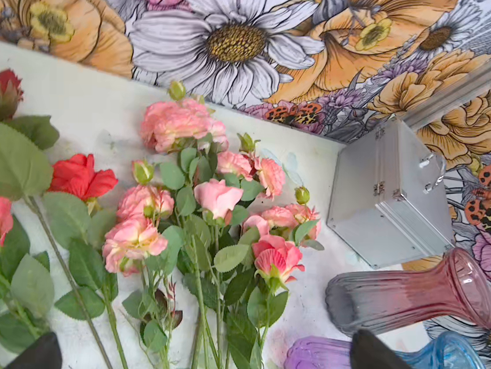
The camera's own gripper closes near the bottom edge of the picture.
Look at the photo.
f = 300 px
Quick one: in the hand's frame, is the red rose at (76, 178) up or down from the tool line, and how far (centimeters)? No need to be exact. 6 centimeters down.
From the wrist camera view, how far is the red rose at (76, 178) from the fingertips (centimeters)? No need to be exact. 30 centimeters.
